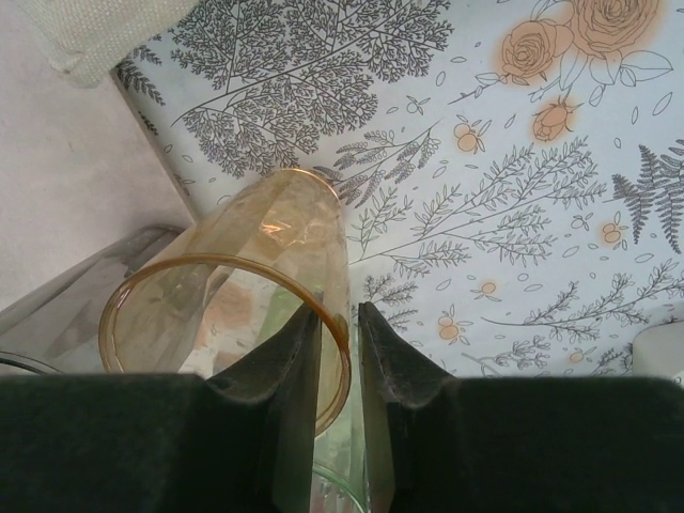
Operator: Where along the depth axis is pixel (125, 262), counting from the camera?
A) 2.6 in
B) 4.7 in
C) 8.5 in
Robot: C
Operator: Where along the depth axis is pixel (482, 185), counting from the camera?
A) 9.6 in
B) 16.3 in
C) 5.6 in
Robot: A
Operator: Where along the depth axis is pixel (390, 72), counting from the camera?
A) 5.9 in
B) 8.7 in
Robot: B
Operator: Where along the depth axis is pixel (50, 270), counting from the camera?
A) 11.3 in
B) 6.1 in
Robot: A
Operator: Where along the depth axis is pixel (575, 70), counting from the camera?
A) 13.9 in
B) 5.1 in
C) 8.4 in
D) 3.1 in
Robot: C
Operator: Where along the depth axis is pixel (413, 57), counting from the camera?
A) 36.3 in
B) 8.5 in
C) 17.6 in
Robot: B
